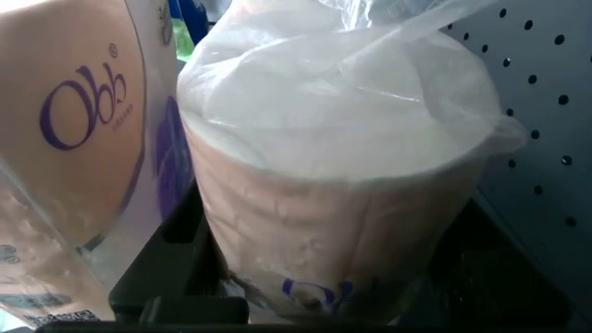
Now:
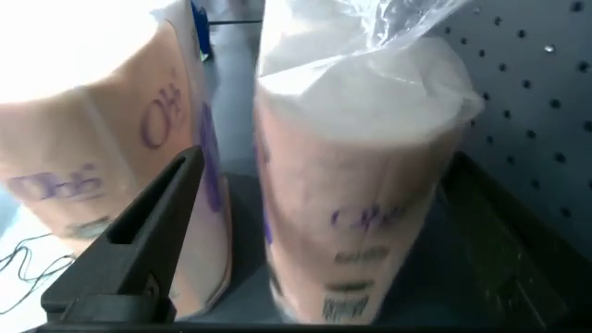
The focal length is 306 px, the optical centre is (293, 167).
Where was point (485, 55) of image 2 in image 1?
[510, 64]
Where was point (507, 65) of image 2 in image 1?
[538, 76]
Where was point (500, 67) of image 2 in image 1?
[530, 78]
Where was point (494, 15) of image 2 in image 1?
[525, 18]
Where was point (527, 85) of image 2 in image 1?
[564, 101]
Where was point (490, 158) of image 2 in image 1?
[512, 185]
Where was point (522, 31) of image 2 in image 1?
[561, 37]
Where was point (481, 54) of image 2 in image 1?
[505, 63]
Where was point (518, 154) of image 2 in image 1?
[548, 183]
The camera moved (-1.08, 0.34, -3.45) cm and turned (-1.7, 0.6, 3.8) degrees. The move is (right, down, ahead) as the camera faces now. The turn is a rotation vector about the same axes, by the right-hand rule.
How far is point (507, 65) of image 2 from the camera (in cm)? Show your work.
Match in image 1: (538, 76)
Lens distortion: small
Without the rotation = (538, 76) rotated by (1.7, -0.6, -3.8) degrees = (528, 51)
Disparity in x = 528 − 507 = 21 px
Pixels from centre = 528 − 293 = 235 px
Depth = (focal length × move right − pixels from centre × move ahead) / disparity = (306 × (-1.08) − 235 × (-3.45)) / 21 = (-330.48 − (-810.75)) / 21 = 480.27 / 21 = 22.9 cm
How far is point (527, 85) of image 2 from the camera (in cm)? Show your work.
Match in image 1: (564, 101)
Lens distortion: small
Without the rotation = (564, 101) rotated by (1.7, -0.6, -3.8) degrees = (555, 74)
Disparity in x = 555 − 527 = 28 px
Pixels from centre = 555 − 293 = 262 px
Depth = (focal length × move right − pixels from centre × move ahead) / disparity = (306 × (-1.08) − 262 × (-3.45)) / 28 = (-330.48 − (-903.9)) / 28 = 573.42 / 28 = 20.5 cm
